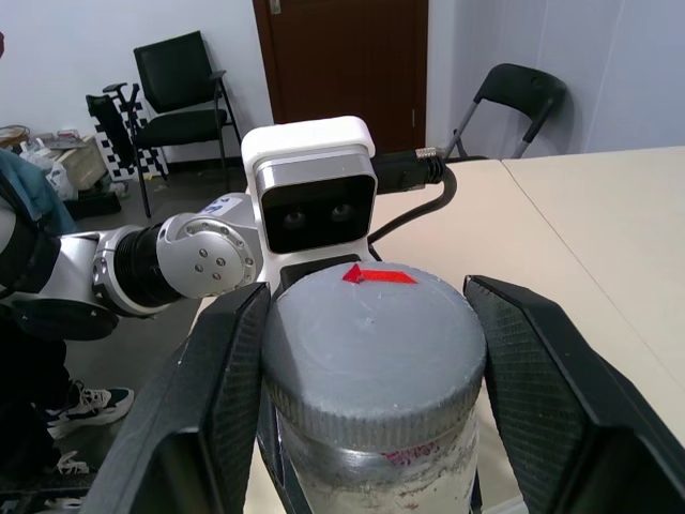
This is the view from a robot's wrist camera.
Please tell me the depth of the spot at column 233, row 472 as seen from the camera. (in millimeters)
66
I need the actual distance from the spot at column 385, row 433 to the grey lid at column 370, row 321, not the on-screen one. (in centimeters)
2
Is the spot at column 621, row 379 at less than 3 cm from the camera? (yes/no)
no
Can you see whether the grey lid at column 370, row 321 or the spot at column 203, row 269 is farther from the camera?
spot at column 203, row 269
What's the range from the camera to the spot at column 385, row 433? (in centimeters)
7
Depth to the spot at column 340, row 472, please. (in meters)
0.08
